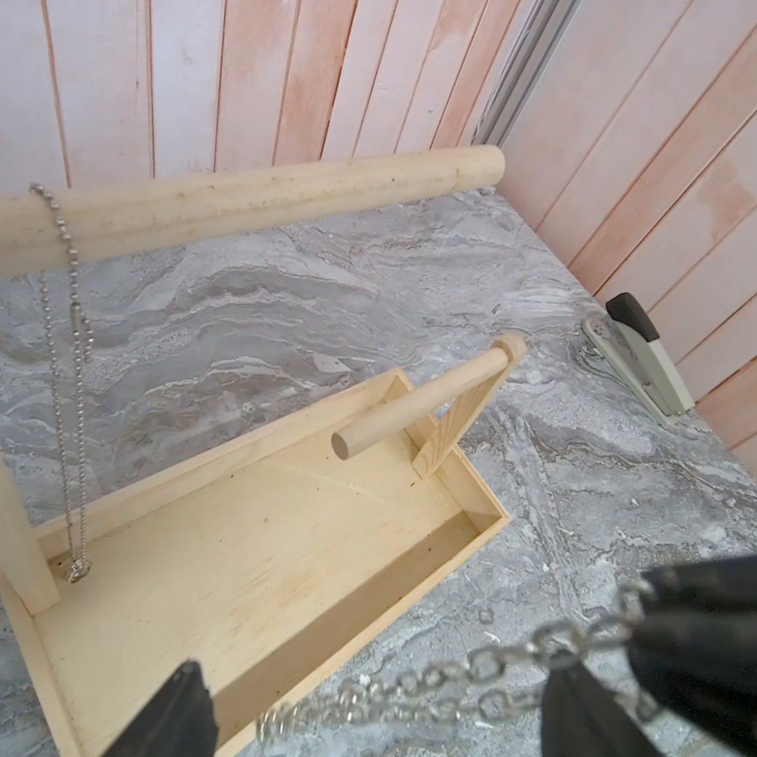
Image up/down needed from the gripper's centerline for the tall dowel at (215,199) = up
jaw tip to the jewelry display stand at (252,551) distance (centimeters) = 26.5
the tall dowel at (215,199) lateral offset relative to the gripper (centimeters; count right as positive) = -4.9
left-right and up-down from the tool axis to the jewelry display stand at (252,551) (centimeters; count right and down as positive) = -8.3, 15.8
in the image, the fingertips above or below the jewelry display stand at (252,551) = below
